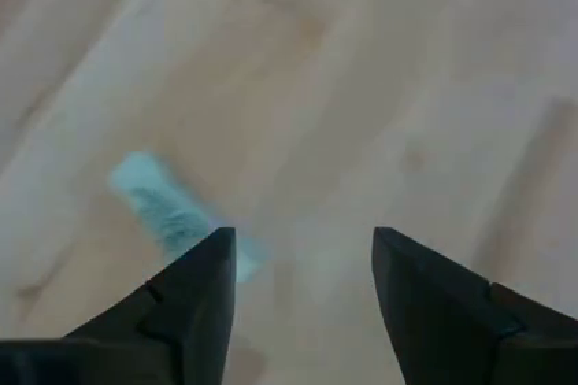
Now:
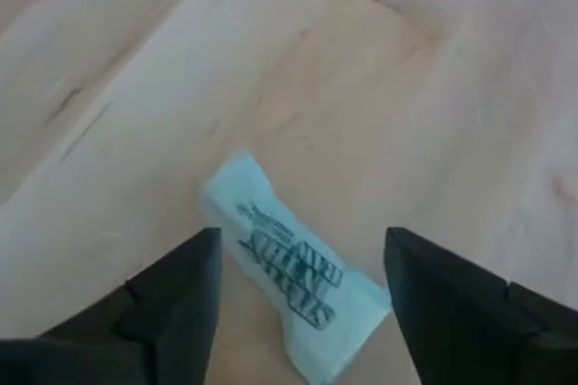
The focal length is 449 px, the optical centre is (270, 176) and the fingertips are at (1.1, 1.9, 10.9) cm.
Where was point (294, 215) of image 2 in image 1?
[182, 193]
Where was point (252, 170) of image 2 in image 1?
[147, 163]
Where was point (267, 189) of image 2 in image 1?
[161, 176]
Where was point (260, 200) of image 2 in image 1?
[153, 185]
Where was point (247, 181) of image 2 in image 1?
[142, 172]
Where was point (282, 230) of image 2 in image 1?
[170, 205]
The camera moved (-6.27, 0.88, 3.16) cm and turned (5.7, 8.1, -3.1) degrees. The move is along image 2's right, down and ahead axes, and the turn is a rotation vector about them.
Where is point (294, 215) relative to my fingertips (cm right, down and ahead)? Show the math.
Match in image 1: (182, 193)
Lens distortion: small
Corrected for the turn = (182, 193) rotated by (-5.7, -8.1, 3.1) degrees = (111, 233)
Disparity in x = 111 - 294 = -183 px
Pixels from centre = 111 - 270 = -159 px
Depth = (focal length * move right - pixels from centre * move ahead) / disparity = (449 * (-6.27) - (-159) * 3.16) / (-183) = (-2815.23 - (-502.44)) / (-183) = -2312.79 / (-183) = 12.6 cm
Right of the camera = (x - centre x) * depth / focal length = (294 - 270) * 12.6 / 449 = 0.7 cm
Down from the camera = (y - centre y) * depth / focal length = (215 - 176) * 12.6 / 449 = 1.1 cm
Offset = (right, down, depth) - fingertips = (0.7, 1.1, 12.6) - (1.1, 1.9, 10.9) = (-0.4, -0.8, 1.7) cm
Between the fingers? no
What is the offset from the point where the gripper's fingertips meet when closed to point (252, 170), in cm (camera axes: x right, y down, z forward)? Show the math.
Match in image 1: (147, 163)
Lens distortion: small
Corrected for the turn = (147, 163) rotated by (-5.7, -8.1, 3.1) degrees = (75, 199)
Disparity in x = 75 - 252 = -177 px
Pixels from centre = 75 - 270 = -195 px
Depth = (focal length * move right - pixels from centre * move ahead) / disparity = (449 * (-6.27) - (-195) * 3.16) / (-177) = (-2815.23 - (-616.2)) / (-177) = -2199.03 / (-177) = 12.4 cm
Right of the camera = (x - centre x) * depth / focal length = (252 - 270) * 12.4 / 449 = -0.5 cm
Down from the camera = (y - centre y) * depth / focal length = (170 - 176) * 12.4 / 449 = -0.2 cm
Offset = (right, down, depth) - fingertips = (-0.5, -0.2, 12.4) - (1.1, 1.9, 10.9) = (-1.6, -2.1, 1.5) cm
Between the fingers? no
